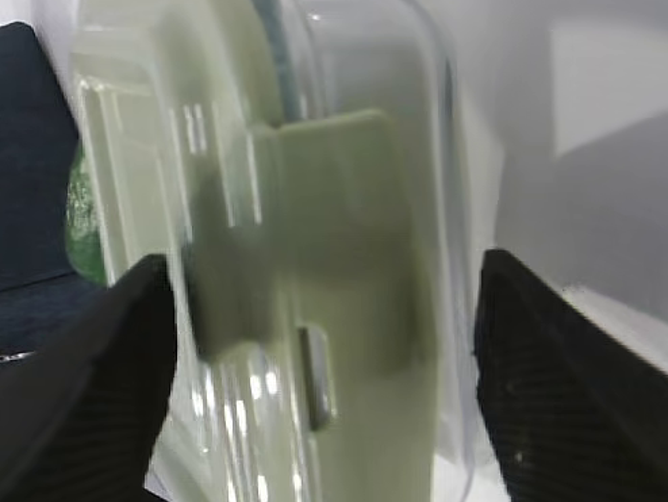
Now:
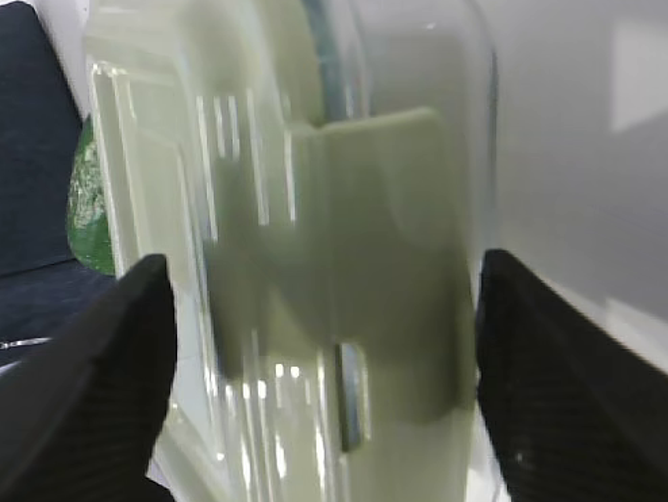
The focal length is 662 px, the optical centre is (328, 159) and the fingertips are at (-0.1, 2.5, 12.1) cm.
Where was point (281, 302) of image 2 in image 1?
[249, 293]
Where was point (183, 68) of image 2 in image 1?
[156, 79]
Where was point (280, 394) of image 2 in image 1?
[253, 381]
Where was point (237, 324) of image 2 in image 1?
[212, 317]
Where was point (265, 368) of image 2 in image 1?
[239, 357]
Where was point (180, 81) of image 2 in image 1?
[154, 92]
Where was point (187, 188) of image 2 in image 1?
[167, 192]
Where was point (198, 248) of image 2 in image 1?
[177, 249]
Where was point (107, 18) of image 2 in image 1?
[91, 35]
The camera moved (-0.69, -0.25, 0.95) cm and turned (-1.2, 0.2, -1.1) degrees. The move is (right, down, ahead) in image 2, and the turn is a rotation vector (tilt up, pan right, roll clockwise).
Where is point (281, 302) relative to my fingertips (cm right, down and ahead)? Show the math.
In image 1: (249, 293)
Lens distortion: small
Corrected for the turn = (249, 293) rotated by (1.2, -0.2, 1.1) degrees = (245, 277)
Parallax in x = 245 − 281 = -36 px
Pixels from centre = 245 − 328 = -83 px
Depth = (focal length × move right − pixels from centre × move ahead) / parallax = (662 × (-0.69) − (-83) × 0.95) / (-36) = (-456.78 − (-78.85)) / (-36) = -377.93 / (-36) = 10.5 cm
Right of the camera = (x − centre x) × depth / focal length = (281 − 328) × 10.5 / 662 = -0.7 cm
Down from the camera = (y − centre y) × depth / focal length = (302 − 159) × 10.5 / 662 = 2.3 cm
From the fingertips = (right, down, depth) − fingertips = (-0.7, 2.3, 10.5) − (-0.1, 2.5, 12.1) = (-0.6, -0.2, -1.6) cm
Between the fingers? yes
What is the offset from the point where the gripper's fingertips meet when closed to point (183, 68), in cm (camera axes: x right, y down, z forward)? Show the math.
In image 1: (156, 79)
Lens distortion: small
Corrected for the turn = (156, 79) rotated by (1.2, -0.2, 1.1) degrees = (155, 61)
Parallax in x = 155 − 183 = -28 px
Pixels from centre = 155 − 328 = -173 px
Depth = (focal length × move right − pixels from centre × move ahead) / parallax = (662 × (-0.69) − (-173) × 0.95) / (-28) = (-456.78 − (-164.35)) / (-28) = -292.43 / (-28) = 10.4 cm
Right of the camera = (x − centre x) × depth / focal length = (183 − 328) × 10.4 / 662 = -2.3 cm
Down from the camera = (y − centre y) × depth / focal length = (68 − 159) × 10.4 / 662 = -1.4 cm
From the fingertips = (right, down, depth) − fingertips = (-2.3, -1.4, 10.4) − (-0.1, 2.5, 12.1) = (-2.2, -3.9, -1.7) cm
Between the fingers? no
